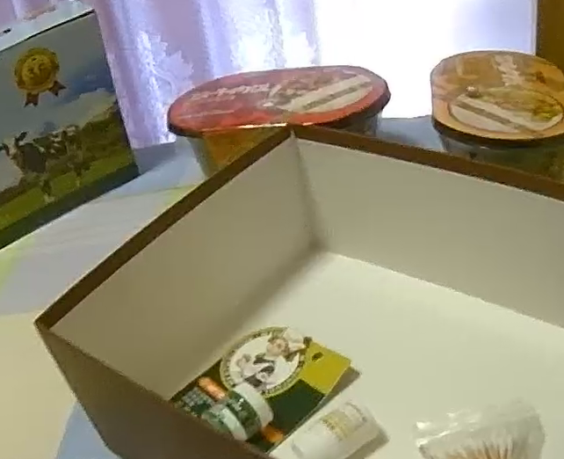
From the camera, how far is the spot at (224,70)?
155.9 cm
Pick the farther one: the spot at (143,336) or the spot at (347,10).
the spot at (347,10)
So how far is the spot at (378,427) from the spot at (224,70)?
131.1 cm
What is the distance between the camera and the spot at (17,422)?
45.0 cm
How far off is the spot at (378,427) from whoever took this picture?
36.5 cm
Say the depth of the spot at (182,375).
44.7 cm
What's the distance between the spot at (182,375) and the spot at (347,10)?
117.7 cm
